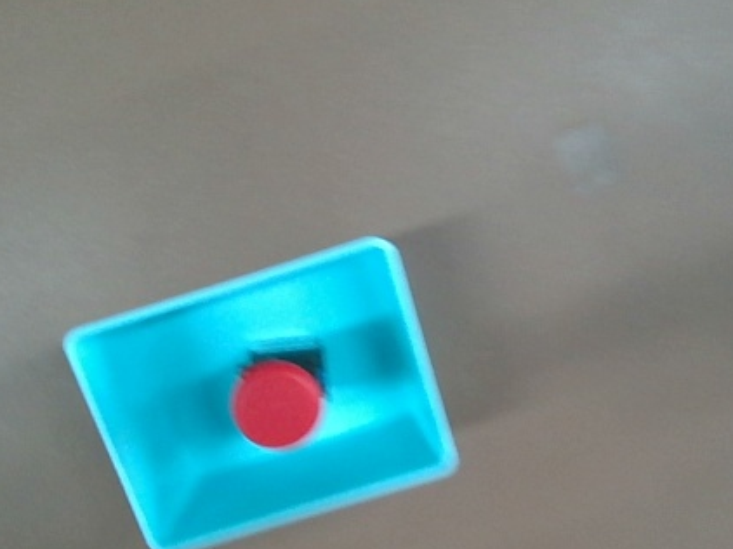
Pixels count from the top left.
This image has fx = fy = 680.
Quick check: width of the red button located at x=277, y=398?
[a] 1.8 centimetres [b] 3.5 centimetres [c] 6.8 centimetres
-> [b]
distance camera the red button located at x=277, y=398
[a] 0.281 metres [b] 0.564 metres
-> [a]
